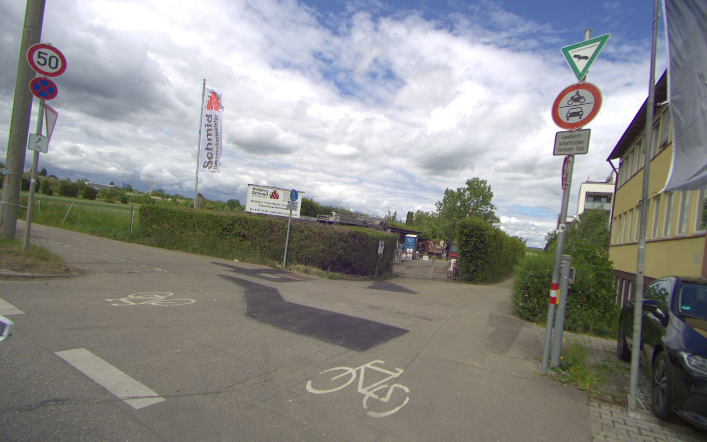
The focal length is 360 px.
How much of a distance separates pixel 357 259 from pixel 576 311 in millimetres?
8250

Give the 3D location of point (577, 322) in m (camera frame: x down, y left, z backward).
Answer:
(2.03, -5.11, -8.33)

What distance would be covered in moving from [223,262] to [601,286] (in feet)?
38.5

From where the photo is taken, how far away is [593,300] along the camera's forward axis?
27.7 ft

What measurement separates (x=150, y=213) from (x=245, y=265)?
294 inches

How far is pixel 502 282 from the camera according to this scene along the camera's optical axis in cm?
2565

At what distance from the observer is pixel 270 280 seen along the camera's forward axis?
10.6m

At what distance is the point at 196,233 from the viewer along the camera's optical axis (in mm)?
15993

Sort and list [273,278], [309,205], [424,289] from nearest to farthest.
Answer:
[273,278], [424,289], [309,205]

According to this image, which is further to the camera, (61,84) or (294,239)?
(294,239)

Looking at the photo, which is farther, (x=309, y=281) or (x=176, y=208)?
(x=176, y=208)

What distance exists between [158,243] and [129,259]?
533 centimetres

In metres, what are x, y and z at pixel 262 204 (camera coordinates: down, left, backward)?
(-1.23, 4.50, -17.74)

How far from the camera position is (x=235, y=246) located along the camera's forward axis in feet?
48.4

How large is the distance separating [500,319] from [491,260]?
14.4m

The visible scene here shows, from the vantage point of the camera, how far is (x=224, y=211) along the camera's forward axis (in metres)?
17.8

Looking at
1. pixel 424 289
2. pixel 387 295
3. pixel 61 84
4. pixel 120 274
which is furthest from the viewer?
pixel 424 289

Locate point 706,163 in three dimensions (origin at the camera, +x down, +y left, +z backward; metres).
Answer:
(-0.65, -3.54, -3.66)

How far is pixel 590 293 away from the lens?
843 cm

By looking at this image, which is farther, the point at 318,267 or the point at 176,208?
the point at 176,208

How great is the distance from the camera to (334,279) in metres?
13.3

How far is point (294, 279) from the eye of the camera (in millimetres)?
11621

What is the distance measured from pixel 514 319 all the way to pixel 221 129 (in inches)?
592
